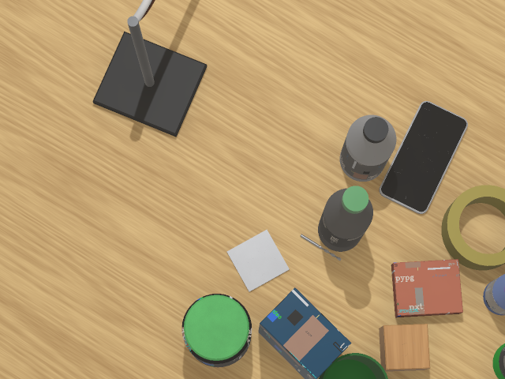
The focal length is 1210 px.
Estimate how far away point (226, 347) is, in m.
1.479
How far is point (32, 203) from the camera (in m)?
1.633
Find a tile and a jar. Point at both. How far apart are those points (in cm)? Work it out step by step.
Tile: at (258, 260), depth ≈ 161.6 cm
Jar: at (217, 330), depth ≈ 148.3 cm
Difference across the image ≈ 9.2 cm
Depth difference = 161.6 − 148.3 = 13.3 cm
Straight-line distance = √(difference across the image² + depth difference²) = √(9.2² + 13.3²) = 16.2 cm
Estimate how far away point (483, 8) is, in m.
1.689
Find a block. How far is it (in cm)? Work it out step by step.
Position in the image: (404, 347)
Edges: (380, 349), (428, 346)
Apparent size = √((428 − 380)² + (349 − 346)²) = 48 px
Real size ≈ 6.1 cm
Depth = focal length × real size / apparent size = 1210 × 6.1 / 48 = 153.8 cm
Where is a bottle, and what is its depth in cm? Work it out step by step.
Position in the image: (345, 219)
Edges: (324, 207), (367, 228)
Apparent size = √((367 − 324)² + (228 − 207)²) = 48 px
Real size ≈ 5.8 cm
Depth = focal length × real size / apparent size = 1210 × 5.8 / 48 = 146.2 cm
